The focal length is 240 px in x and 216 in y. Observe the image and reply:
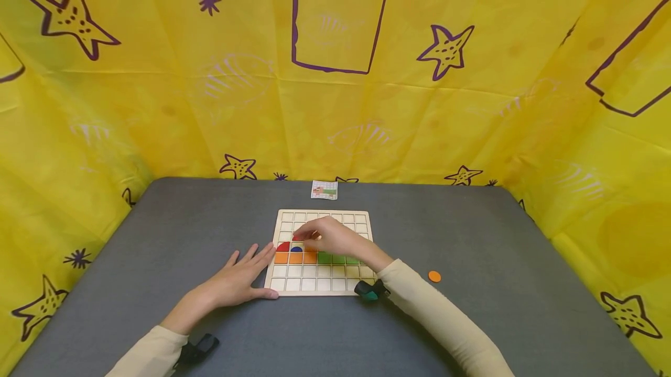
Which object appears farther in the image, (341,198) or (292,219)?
(341,198)

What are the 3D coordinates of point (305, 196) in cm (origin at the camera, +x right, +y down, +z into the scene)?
(-9.0, 2.5, 64.9)

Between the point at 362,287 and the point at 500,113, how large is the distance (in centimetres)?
51.2

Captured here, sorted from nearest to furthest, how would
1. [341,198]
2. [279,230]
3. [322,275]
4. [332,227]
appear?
[332,227]
[322,275]
[279,230]
[341,198]

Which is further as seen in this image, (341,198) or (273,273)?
(341,198)

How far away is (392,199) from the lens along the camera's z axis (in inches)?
26.34

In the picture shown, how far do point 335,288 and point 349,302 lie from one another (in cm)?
3.7

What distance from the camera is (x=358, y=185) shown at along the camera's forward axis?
0.704m

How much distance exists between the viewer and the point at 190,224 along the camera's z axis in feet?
1.783

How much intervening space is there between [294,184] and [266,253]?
24.5 centimetres

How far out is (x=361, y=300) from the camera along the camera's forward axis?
1.505ft

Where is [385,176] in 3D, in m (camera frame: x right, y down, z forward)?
(0.134, -0.036, 0.701)

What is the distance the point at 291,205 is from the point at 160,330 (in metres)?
0.354

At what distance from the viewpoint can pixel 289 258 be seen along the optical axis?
50.4cm

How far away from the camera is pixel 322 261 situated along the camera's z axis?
0.506 meters

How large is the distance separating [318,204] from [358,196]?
116mm

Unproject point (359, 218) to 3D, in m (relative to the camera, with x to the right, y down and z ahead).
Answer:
(0.051, 0.086, 0.603)

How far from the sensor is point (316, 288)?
0.466m

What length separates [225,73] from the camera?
1.521ft

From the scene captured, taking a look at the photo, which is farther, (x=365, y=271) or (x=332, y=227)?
(x=365, y=271)

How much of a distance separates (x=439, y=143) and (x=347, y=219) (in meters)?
0.314

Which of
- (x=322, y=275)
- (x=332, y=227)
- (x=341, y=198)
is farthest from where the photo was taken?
(x=341, y=198)

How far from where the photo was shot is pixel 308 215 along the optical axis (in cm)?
59.3
